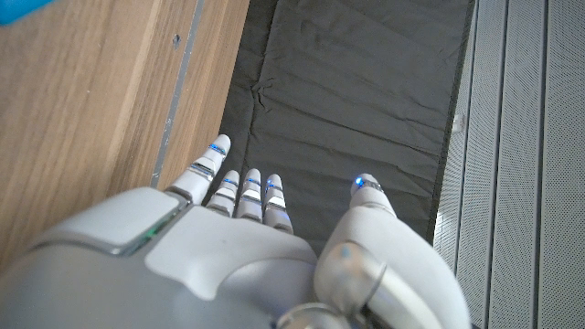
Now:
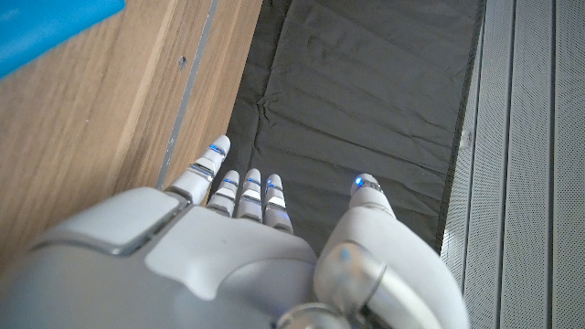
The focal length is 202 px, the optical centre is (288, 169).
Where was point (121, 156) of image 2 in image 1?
[121, 131]
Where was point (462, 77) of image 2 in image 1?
[454, 59]
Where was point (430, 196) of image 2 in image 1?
[424, 177]
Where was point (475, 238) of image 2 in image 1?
[467, 222]
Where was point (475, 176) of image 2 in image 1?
[468, 159]
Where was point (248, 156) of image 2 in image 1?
[244, 143]
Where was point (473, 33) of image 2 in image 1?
[465, 14]
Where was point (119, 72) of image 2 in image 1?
[116, 45]
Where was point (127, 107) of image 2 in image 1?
[125, 82]
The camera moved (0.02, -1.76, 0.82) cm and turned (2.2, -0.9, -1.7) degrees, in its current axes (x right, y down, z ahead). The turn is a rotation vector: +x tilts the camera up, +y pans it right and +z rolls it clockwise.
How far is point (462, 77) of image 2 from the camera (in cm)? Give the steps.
Same point in image 1: (454, 59)
Lens distortion: small, but non-square pixels can throw off triangulation
Estimated depth ~ 79.7 cm
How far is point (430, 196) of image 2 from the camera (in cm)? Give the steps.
Same point in image 1: (424, 177)
Lens distortion: small
Without the rotation = (424, 177) rotated by (-2.2, 0.9, 1.7) degrees = (429, 189)
Shift in y = 189 - 196 = -7 px, too small to triangulate
Estimated depth ~ 76.8 cm
